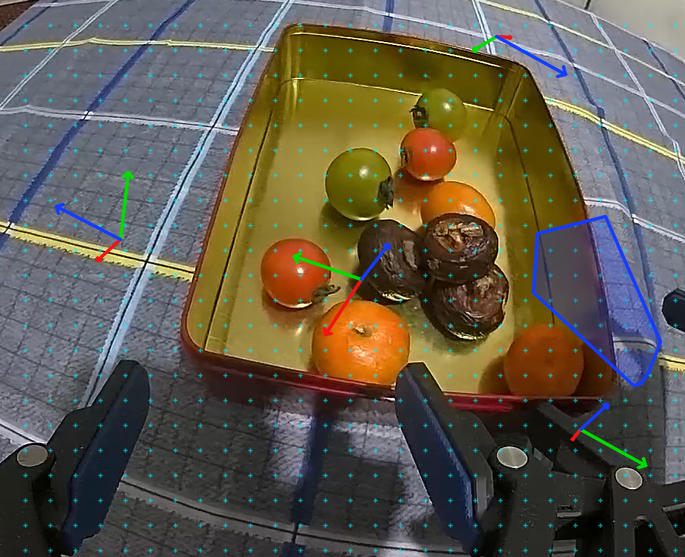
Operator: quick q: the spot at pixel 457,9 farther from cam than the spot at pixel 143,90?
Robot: yes
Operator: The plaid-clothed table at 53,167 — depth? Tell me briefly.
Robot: About 24 cm from the camera.
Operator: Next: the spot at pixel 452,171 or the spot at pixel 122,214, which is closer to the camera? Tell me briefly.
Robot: Going with the spot at pixel 122,214.
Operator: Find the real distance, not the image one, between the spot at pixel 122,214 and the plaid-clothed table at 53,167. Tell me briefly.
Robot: 8 cm
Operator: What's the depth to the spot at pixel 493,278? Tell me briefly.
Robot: Looks like 20 cm.
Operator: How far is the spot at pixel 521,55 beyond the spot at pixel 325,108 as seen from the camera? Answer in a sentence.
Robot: That's about 9 cm.
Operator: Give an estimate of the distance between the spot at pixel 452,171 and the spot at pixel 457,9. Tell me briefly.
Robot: Looks like 28 cm.
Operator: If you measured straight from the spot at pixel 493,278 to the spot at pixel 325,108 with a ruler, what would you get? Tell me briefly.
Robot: Around 17 cm, point to point.
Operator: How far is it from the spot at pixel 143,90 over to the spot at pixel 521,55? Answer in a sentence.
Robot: They're about 35 cm apart.
